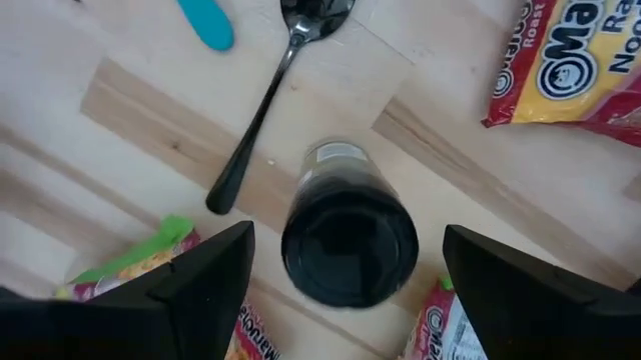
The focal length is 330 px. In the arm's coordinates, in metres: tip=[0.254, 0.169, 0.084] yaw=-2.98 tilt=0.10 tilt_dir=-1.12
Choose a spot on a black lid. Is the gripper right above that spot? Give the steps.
Black lid: pixel (349, 238)
Where the gripper would land: (352, 237)
Gap right in the picture ≈ -0.002 m
Gap up in the picture ≈ 0.002 m
Picture right, in the arm's axes = (cos(yaw), sin(yaw)) = (cos(-2.98), sin(-2.98)) = (-0.987, -0.161)
Picture up, in the arm's axes = (-sin(yaw), cos(yaw)) = (0.161, -0.987)
Move = gap right * picture right + gap up * picture up = -0.002 * (-0.987, -0.161) + 0.002 * (0.161, -0.987) = (0.002, -0.002) m
Target = tip + move = (0.254, 0.169) + (0.002, -0.002) = (0.256, 0.167) m
Distance to move = sqrt(0.002^2 + (-0.002)^2) = 0.003 m
Lined up (within 0.02 m)? 0.003 < 0.02, so yes
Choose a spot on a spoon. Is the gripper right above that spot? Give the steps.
Spoon: pixel (263, 111)
Where the gripper would land: (352, 237)
Gap right in the picture ≈ -0.047 m
Gap up in the picture ≈ 0.036 m
Picture right, in the arm's axes = (cos(yaw), sin(yaw)) = (cos(-2.98), sin(-2.98)) = (-0.987, -0.161)
Picture up, in the arm's axes = (-sin(yaw), cos(yaw)) = (0.161, -0.987)
Move = gap right * picture right + gap up * picture up = -0.047 * (-0.987, -0.161) + 0.036 * (0.161, -0.987) = (0.052, -0.028) m
Target = tip + move = (0.254, 0.169) + (0.052, -0.028) = (0.306, 0.141) m
Distance to move = sqrt(0.052^2 + (-0.028)^2) = 0.059 m
Lined up (within 0.02 m)? 0.059 >= 0.02, so no
